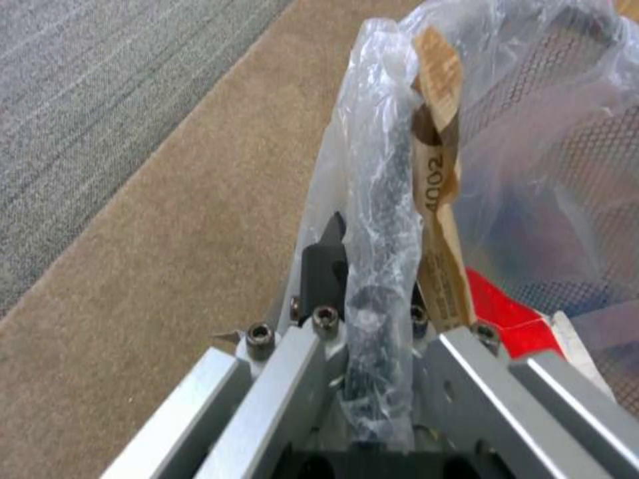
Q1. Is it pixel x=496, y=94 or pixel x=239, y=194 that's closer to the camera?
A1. Pixel x=496, y=94

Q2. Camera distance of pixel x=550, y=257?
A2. ~197 mm

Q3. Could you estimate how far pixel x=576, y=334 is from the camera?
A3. ~192 mm

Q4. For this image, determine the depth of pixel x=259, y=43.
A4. ~637 mm

